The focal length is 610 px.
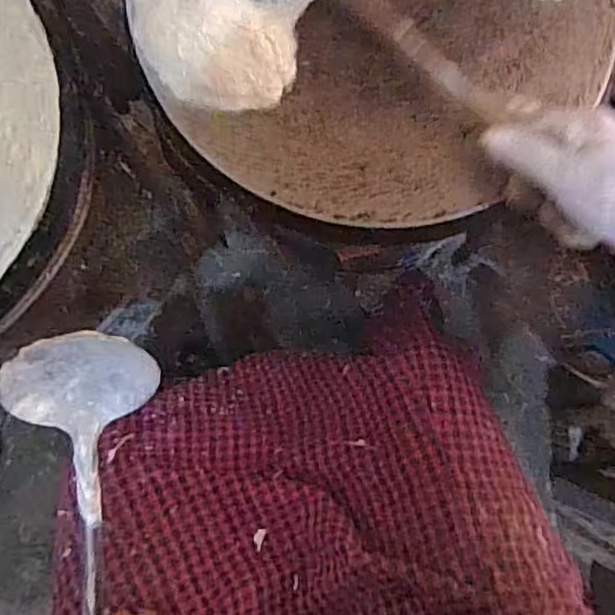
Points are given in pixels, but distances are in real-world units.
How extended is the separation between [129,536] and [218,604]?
93 millimetres

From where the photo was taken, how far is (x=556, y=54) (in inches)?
17.73

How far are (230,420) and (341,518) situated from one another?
15.9 centimetres

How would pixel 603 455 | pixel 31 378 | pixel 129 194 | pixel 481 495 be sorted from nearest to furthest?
pixel 31 378, pixel 481 495, pixel 129 194, pixel 603 455

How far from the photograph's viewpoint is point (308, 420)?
2.047 feet

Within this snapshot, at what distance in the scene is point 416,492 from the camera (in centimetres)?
52.6

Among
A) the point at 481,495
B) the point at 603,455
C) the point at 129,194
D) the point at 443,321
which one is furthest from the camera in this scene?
the point at 443,321

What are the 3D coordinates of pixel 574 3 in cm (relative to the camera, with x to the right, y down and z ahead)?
(21.4, -24.3, 45.3)

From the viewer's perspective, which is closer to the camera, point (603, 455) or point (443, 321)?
point (603, 455)

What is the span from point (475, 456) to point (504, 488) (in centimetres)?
3.5

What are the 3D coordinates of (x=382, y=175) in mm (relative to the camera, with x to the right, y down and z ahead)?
(57, -100, 445)

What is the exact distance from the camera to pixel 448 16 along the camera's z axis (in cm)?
44.4

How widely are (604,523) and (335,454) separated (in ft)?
1.686

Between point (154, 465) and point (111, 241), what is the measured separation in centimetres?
21.5

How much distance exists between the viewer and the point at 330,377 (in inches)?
24.96

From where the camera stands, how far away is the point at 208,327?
3.625 ft

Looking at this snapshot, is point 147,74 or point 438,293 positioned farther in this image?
point 438,293

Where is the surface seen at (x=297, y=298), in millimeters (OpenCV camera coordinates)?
(-14, -20, 1123)

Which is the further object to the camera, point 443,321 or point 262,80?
point 443,321

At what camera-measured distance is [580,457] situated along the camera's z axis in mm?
981

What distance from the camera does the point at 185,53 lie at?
44.4cm

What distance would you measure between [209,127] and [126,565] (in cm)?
35.7

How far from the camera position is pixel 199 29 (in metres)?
0.439
